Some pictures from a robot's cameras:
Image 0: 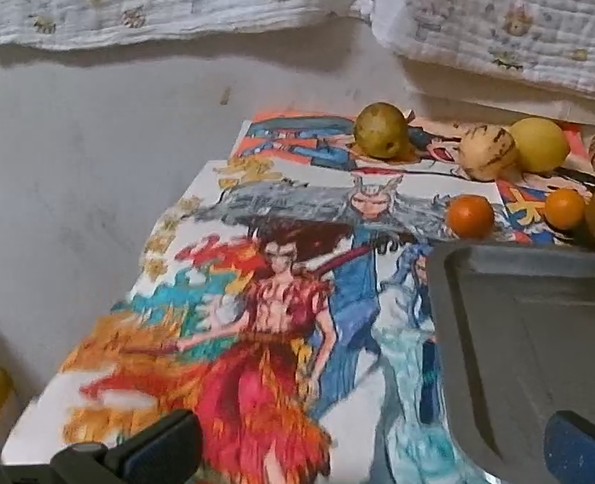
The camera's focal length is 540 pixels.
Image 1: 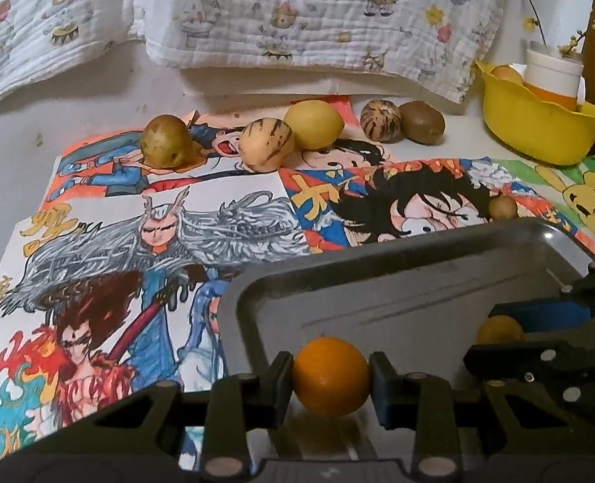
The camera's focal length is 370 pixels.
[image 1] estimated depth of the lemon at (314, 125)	35.9 centimetres.
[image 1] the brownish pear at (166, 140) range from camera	32.2 centimetres.
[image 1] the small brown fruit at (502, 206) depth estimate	28.3 centimetres.
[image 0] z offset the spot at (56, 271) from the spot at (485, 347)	51.1 centimetres.
